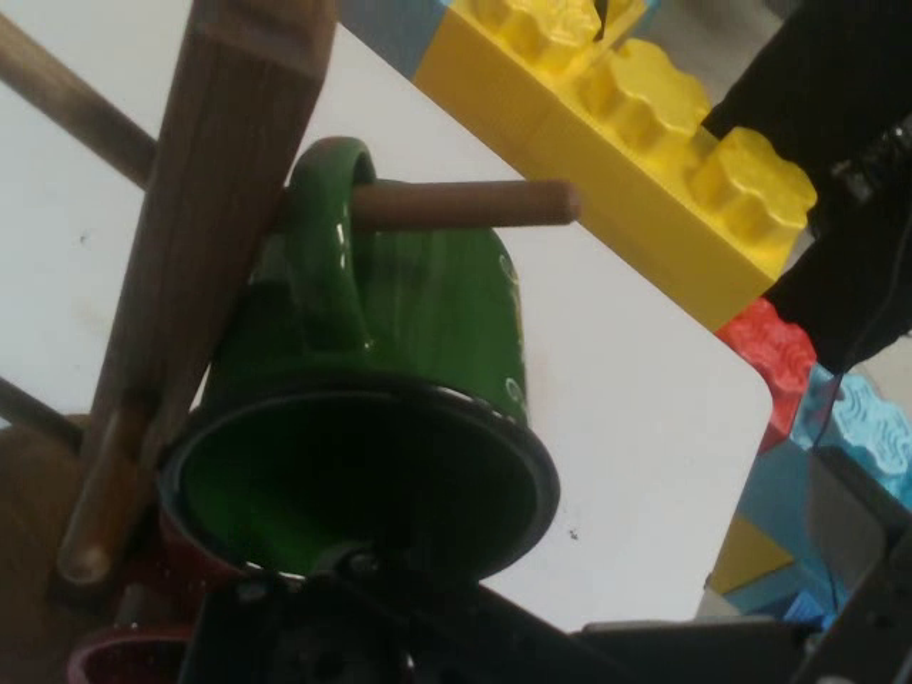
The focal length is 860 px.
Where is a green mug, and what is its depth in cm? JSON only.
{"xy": [359, 419], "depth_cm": 23.1}
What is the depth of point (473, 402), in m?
0.176
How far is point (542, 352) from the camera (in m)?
0.564
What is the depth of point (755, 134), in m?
0.958
